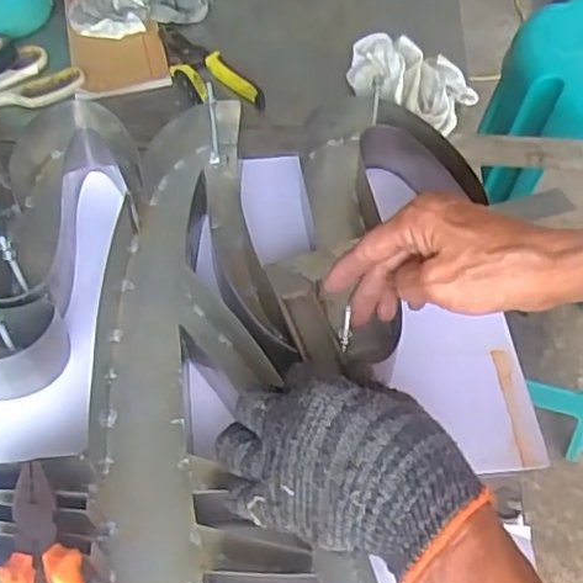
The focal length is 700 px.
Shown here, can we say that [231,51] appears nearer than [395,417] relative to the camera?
No

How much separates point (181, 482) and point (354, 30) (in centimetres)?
57.5

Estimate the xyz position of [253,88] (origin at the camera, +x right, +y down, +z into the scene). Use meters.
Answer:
(-0.039, -0.208, 0.712)

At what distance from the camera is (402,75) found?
2.105ft

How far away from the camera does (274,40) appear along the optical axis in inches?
30.90

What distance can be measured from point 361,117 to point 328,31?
0.215 meters

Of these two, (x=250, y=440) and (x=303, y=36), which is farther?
(x=303, y=36)

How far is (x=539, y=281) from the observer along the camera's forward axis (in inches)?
14.78

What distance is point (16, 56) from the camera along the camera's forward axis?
0.771 metres

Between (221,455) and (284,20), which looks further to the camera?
(284,20)

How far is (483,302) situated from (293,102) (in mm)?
399

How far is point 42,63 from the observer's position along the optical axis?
2.474 ft

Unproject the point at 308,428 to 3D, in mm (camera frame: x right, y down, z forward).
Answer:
(9, 69, 354)

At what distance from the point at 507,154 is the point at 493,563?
43.4 cm

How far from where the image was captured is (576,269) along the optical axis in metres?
0.368

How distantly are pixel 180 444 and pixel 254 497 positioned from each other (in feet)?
0.439

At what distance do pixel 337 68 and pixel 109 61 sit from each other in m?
0.249

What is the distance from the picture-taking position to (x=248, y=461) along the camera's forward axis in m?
0.377

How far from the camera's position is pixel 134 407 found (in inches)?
19.81

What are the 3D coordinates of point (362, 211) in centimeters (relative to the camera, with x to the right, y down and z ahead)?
(6.2, -7.0, 61.4)

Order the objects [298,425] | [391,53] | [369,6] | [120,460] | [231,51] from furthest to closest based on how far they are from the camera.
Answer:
[369,6], [231,51], [391,53], [120,460], [298,425]

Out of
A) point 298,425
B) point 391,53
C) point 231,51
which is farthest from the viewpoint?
point 231,51

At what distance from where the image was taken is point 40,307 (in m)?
0.506
